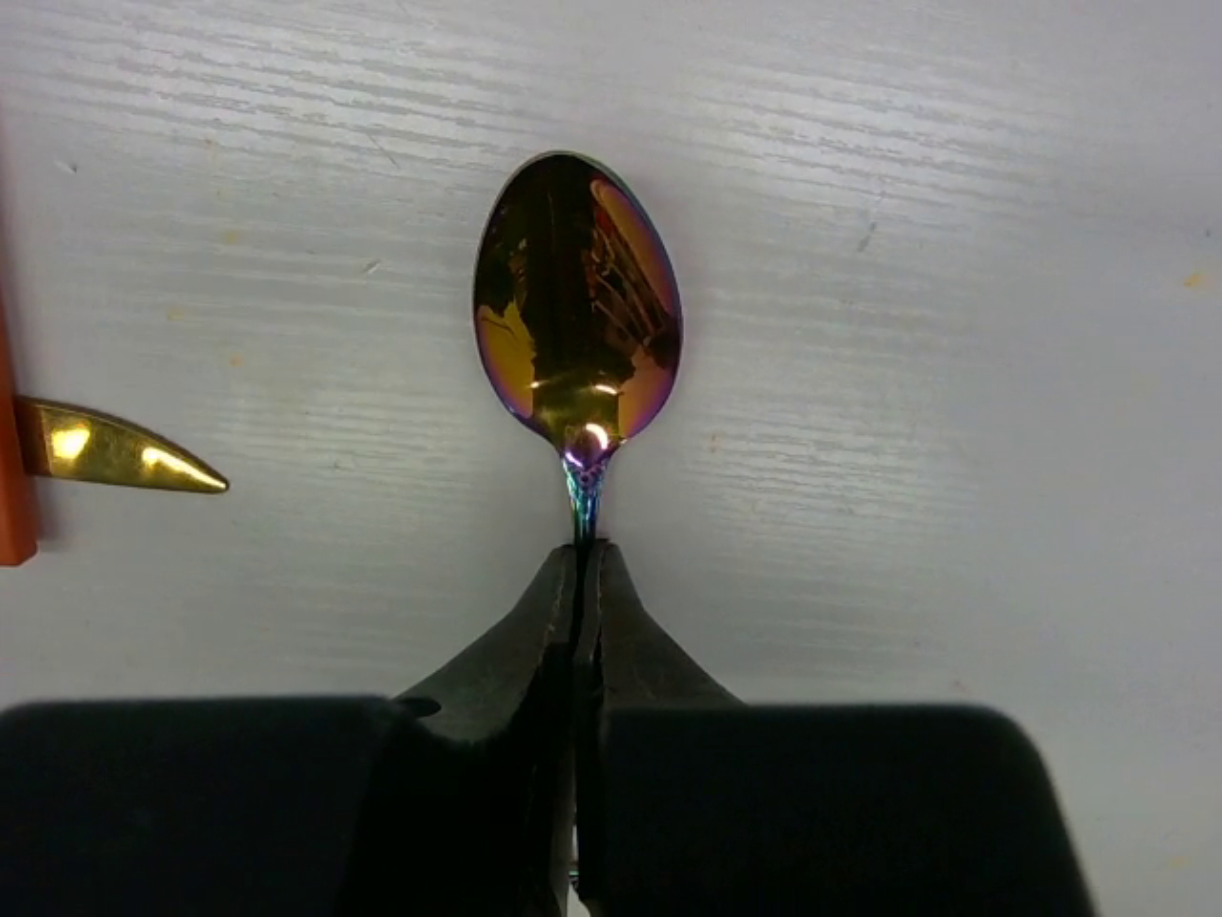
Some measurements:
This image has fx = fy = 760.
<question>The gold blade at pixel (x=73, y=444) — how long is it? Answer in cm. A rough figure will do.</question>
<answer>3</answer>
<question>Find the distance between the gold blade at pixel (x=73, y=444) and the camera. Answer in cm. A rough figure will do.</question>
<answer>14</answer>
